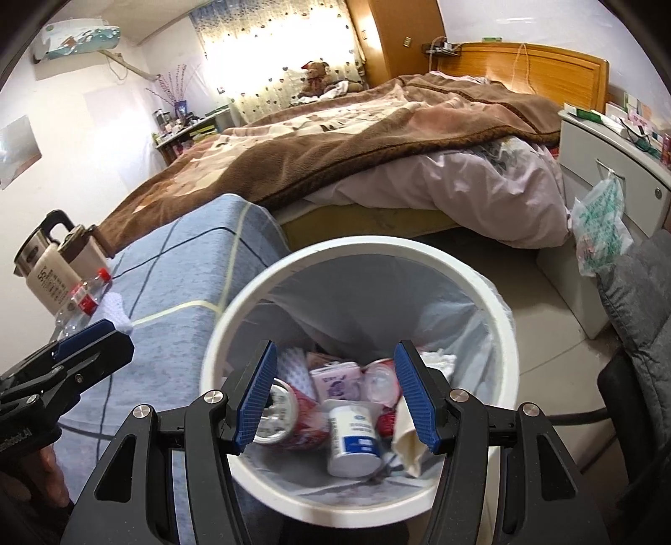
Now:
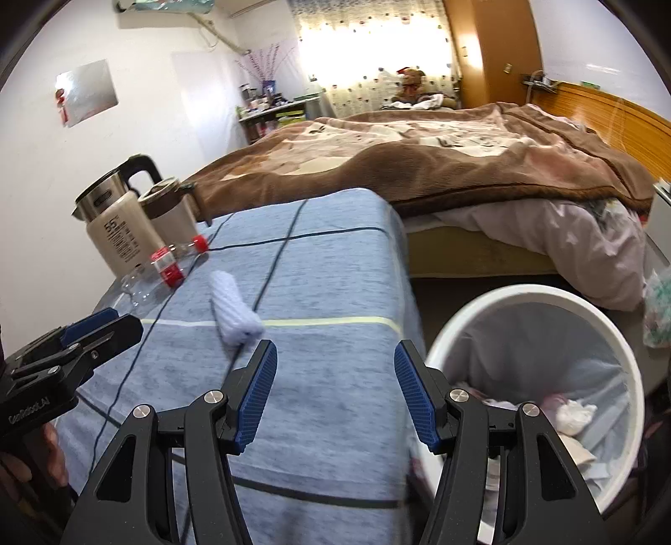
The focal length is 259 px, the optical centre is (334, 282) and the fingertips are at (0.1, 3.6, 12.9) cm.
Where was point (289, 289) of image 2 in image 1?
[150, 294]
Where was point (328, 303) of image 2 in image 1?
[169, 298]
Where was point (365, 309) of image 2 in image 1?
[189, 297]
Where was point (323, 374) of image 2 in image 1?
[157, 351]
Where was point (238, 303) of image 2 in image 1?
[118, 313]
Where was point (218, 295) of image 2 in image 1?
[106, 311]
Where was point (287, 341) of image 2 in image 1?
[142, 332]
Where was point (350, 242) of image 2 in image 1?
[197, 245]
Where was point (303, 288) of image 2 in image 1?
[158, 291]
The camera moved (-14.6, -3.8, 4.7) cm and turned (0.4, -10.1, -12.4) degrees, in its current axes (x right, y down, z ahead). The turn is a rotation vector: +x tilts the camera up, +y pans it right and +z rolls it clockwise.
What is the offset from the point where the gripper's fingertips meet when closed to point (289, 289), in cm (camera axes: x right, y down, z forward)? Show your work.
Same point in image 1: (150, 294)
Lens distortion: too large to triangulate
Depth by eye ~ 28.3 cm
Right of the camera = (x - centre x) * depth / focal length = (289 - 334) * 28.3 / 259 = -4.9 cm
Down from the camera = (y - centre y) * depth / focal length = (289 - 282) * 28.3 / 259 = 0.8 cm
Offset = (right, down, depth) - fingertips = (-4.9, 0.8, 28.3) - (0.1, 3.6, 12.9) = (-5.0, -2.8, 15.4) cm
Between the fingers? no
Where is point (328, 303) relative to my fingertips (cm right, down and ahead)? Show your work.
Same point in image 1: (169, 298)
Lens distortion: too large to triangulate
Depth by eye ~ 25.5 cm
Right of the camera = (x - centre x) * depth / focal length = (328 - 334) * 25.5 / 259 = -0.6 cm
Down from the camera = (y - centre y) * depth / focal length = (303 - 282) * 25.5 / 259 = 2.1 cm
Offset = (right, down, depth) - fingertips = (-0.6, 2.1, 25.5) - (0.1, 3.6, 12.9) = (-0.7, -1.5, 12.6) cm
Between the fingers? no
